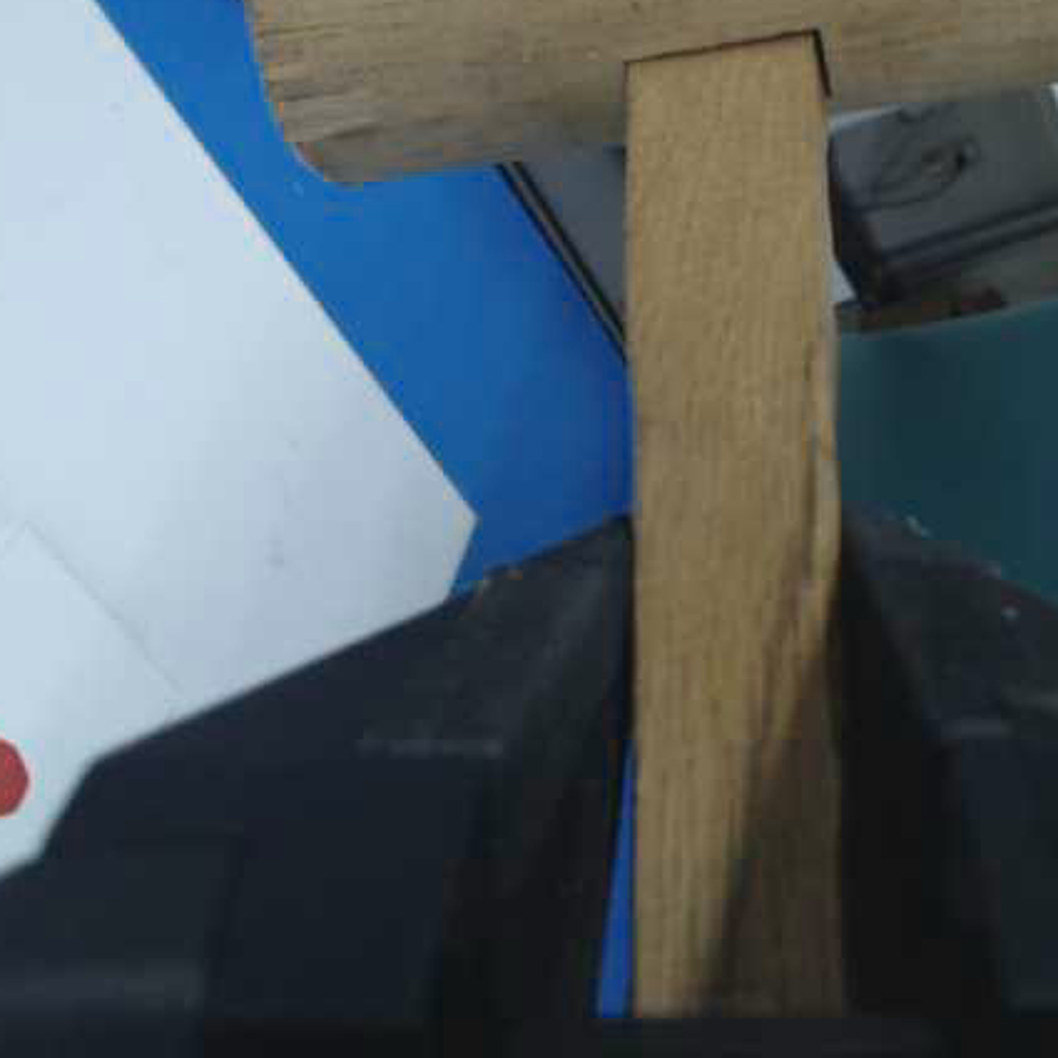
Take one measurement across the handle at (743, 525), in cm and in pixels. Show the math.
Actual size: about 1.8 cm
Edges: (633, 527), (837, 525)
Apparent size = sqrt((837 - 633)^2 + (527 - 525)^2) = 204 px
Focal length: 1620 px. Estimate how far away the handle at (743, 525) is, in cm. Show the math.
Distance from the camera = focal length * actual size / apparent size = 1620 * 1.8 / 204 = 14.3 cm
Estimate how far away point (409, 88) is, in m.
0.157
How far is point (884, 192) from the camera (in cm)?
206.0
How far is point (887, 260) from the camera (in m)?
2.127
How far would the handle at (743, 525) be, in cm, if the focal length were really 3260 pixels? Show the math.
Distance from the camera = focal length * actual size / apparent size = 3260 * 1.8 / 204 = 28.8 cm
